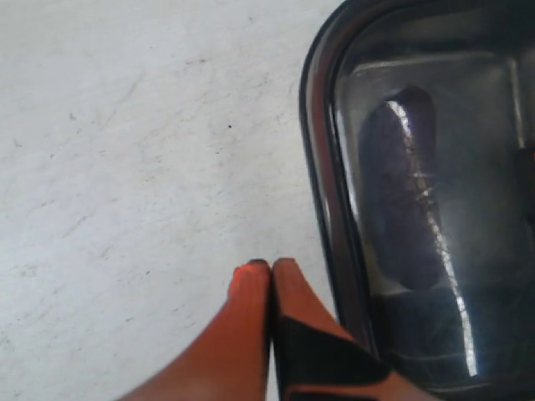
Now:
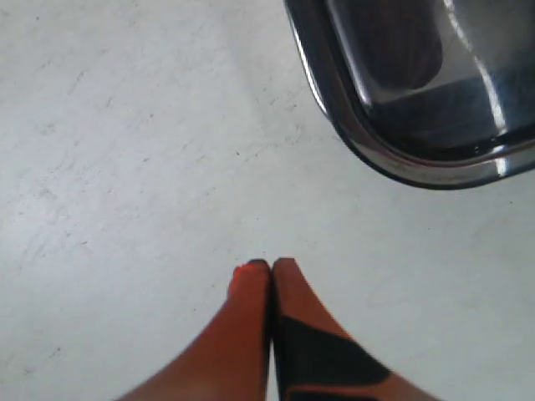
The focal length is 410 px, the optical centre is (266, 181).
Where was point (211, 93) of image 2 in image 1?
[216, 258]
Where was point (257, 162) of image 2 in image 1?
hidden
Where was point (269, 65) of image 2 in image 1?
[279, 241]
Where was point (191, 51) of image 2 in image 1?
[204, 215]
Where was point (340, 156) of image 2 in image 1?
hidden
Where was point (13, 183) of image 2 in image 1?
out of view
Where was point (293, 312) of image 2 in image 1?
on the gripper
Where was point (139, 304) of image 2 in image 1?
out of view
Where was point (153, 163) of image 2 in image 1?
[138, 323]
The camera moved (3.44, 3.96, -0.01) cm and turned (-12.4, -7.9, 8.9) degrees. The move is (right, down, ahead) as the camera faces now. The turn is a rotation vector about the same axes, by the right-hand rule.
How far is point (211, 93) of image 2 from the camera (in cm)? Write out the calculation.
Match in image 1: (216, 258)
Lens distortion: small
Without the rotation = (216, 258) rotated by (12.4, 7.9, -8.9) degrees = (279, 171)
Disparity in y = 171 - 93 = 78 px
Pixels from centre = 171 - 181 = -10 px
Depth = (focal length · move down - pixels from centre · move ahead) / disparity = (410 · 3.96 - (-10) · (-0.01)) / 78 = (1623.6 - 0.1) / 78 = 1623.5 / 78 = 20.8 cm
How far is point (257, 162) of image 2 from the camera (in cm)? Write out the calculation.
Match in image 1: hidden, so can't triangulate
Depth by eye ≈ 21.5 cm
